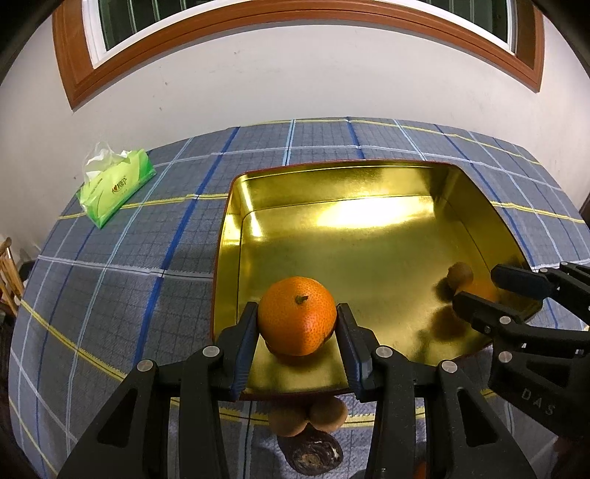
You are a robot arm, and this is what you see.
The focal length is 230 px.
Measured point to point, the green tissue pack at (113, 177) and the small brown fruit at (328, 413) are 37.9 centimetres apart.
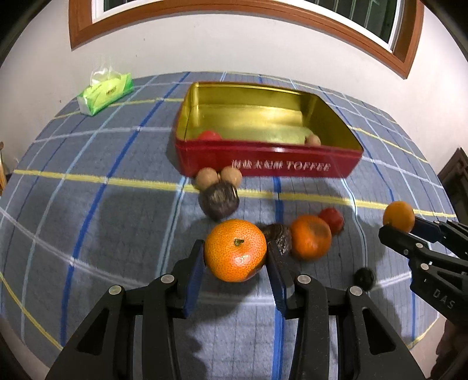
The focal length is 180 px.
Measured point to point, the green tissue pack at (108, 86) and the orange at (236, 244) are 43.9 centimetres apart.
